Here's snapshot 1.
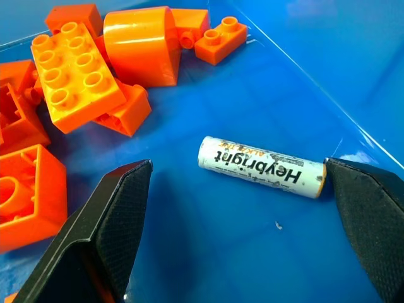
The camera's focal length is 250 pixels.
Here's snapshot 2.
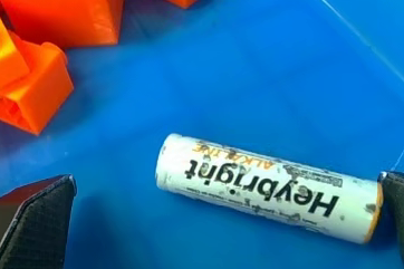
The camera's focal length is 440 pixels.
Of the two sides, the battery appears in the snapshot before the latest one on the right.
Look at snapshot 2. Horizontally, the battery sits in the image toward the right.
